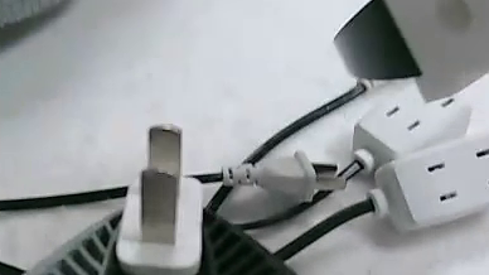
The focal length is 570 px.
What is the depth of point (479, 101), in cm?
26.8
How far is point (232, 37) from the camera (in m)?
0.300
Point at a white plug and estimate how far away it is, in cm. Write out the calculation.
Location: (159, 247)
Edge pixels: (119, 236), (201, 250)
Size in the image = √((201 - 119)² + (250 - 236)²) = 83 px
Actual size ≈ 1.6 cm
Distance = focal length · actual size / size in the image = 570 · 1.6 / 83 = 11.0 cm
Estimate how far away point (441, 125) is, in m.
0.226
